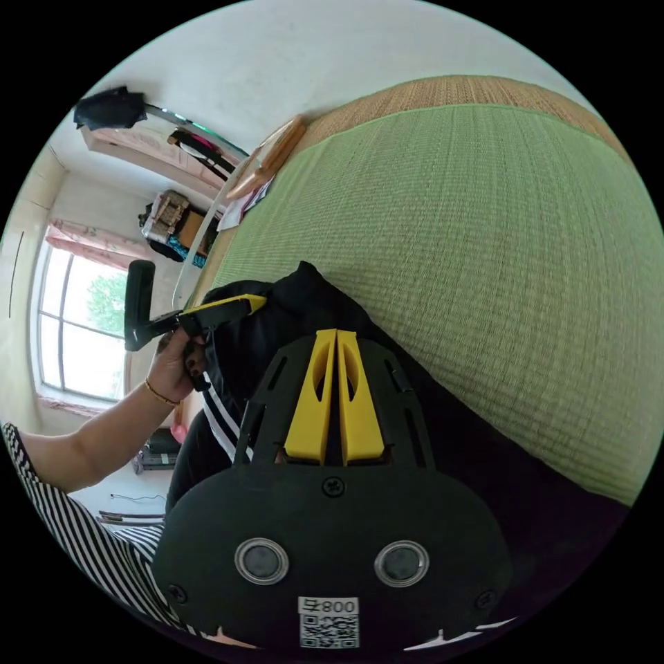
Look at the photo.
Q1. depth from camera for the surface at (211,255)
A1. Maybe 75.0 cm.

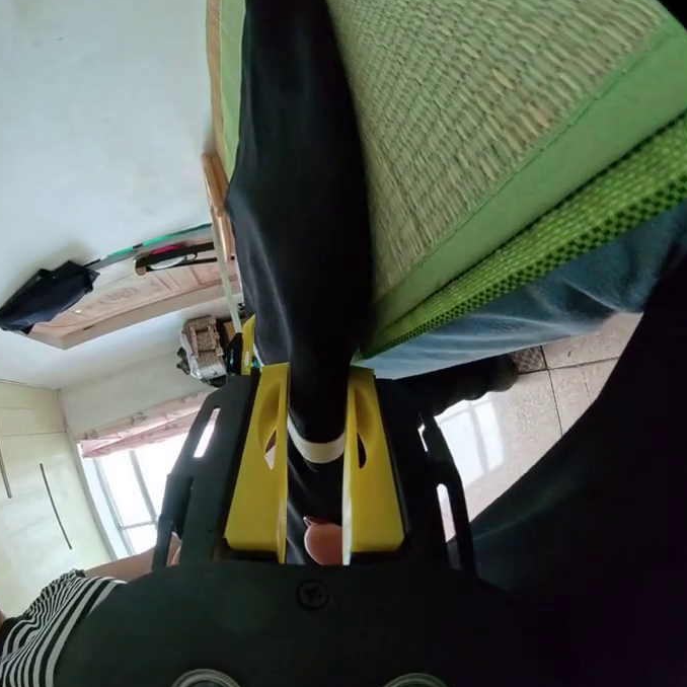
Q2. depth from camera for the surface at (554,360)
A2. Maybe 65.7 cm.

